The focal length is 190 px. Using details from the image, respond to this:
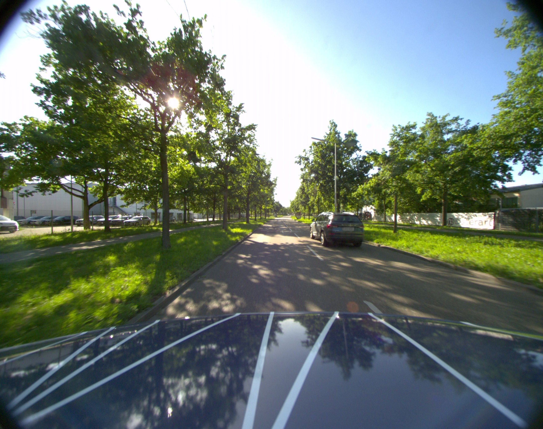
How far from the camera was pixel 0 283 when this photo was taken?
4361 millimetres

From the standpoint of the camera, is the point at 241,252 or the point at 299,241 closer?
the point at 241,252

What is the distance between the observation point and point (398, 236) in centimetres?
1231

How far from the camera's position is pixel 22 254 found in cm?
742

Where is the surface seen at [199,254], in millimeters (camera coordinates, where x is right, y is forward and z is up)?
(-2772, 7261, -1449)

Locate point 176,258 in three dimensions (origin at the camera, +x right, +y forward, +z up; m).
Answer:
(-3.43, 6.82, -1.48)

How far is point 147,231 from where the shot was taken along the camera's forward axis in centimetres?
1549

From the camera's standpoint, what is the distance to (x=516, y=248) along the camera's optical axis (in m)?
7.84

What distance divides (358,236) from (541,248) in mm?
8241

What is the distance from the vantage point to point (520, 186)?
970 inches

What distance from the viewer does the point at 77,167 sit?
10520 millimetres

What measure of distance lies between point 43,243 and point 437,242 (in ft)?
64.8

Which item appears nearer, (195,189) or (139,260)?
(139,260)

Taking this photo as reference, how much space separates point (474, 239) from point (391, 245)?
5.02 metres

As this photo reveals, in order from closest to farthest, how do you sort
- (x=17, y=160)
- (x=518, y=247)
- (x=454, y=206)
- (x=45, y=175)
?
(x=518, y=247) → (x=45, y=175) → (x=17, y=160) → (x=454, y=206)

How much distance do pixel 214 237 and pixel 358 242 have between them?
901 centimetres

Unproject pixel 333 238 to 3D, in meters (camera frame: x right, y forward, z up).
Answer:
(2.43, 7.65, -0.88)

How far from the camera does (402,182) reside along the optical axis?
12163mm

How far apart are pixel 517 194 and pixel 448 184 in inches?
322

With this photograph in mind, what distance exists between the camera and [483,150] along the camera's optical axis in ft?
38.9

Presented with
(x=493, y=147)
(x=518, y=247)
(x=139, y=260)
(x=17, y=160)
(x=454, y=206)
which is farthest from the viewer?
(x=454, y=206)

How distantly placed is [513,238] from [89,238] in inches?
982

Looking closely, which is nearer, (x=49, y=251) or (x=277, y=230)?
(x=49, y=251)
